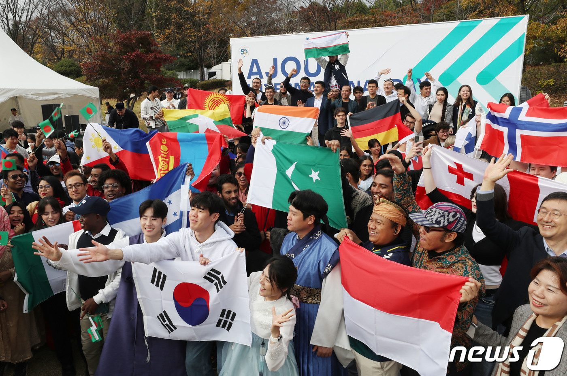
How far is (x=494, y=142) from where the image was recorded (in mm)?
5188

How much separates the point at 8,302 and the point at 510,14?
23201 millimetres

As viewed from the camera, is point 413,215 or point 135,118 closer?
point 413,215

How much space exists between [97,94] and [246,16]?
54.9ft

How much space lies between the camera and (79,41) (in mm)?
29641

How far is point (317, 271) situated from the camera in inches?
125

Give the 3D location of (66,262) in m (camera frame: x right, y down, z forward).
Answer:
(-1.62, 0.56, 3.06)

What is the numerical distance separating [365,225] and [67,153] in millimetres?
5051

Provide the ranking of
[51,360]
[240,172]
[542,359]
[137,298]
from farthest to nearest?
[240,172] → [51,360] → [137,298] → [542,359]

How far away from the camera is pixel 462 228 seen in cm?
284

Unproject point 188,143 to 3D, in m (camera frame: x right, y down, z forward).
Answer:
(-1.33, -0.62, 5.75)

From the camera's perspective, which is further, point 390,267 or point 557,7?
point 557,7

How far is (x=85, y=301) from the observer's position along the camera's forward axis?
3803 millimetres

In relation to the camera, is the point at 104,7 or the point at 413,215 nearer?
the point at 413,215

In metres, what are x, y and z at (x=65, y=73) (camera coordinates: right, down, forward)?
(-16.22, -8.57, 30.66)

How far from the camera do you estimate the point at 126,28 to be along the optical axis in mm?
33375

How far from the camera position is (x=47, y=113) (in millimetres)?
11633

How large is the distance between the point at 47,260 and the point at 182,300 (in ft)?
5.28

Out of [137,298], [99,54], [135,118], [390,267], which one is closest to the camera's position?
[390,267]

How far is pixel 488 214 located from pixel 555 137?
97.2 inches

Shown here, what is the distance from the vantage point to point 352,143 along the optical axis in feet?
20.5

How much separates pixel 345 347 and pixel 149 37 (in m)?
22.6

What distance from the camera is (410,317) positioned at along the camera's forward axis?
9.19ft
